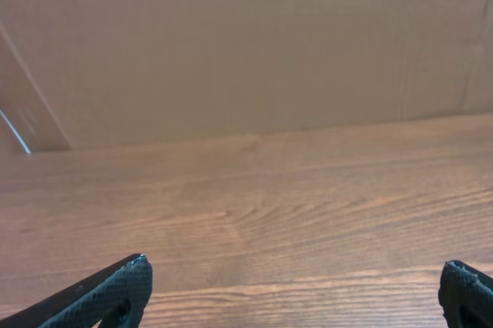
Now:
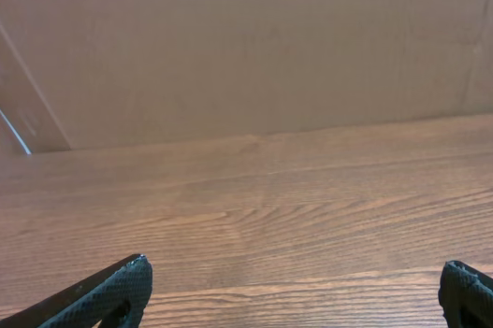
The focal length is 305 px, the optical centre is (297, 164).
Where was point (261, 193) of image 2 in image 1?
[261, 193]
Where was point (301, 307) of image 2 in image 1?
[301, 306]
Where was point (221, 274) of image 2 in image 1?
[220, 273]
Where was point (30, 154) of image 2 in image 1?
[30, 153]
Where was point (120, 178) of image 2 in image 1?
[119, 178]
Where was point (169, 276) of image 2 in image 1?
[169, 275]
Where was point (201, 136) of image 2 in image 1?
[201, 136]
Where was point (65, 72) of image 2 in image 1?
[64, 71]
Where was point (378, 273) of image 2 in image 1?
[378, 272]
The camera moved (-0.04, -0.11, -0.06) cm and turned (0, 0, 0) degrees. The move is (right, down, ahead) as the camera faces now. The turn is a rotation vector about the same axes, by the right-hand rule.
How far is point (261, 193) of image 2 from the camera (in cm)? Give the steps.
Same point in image 1: (261, 193)
Lens distortion: small
With the camera's turn undone = (261, 193) rotated by (0, 0, 0) degrees = (261, 193)
Parallax in x = 261 - 261 = 0 px, too small to triangulate
Depth: about 43.0 cm
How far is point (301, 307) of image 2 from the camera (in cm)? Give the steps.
Same point in image 1: (301, 306)
Lens distortion: small
With the camera's turn undone = (301, 306) rotated by (0, 0, 0) degrees = (301, 306)
Parallax in y = 306 - 307 = -1 px, too small to triangulate
Depth: about 26.9 cm
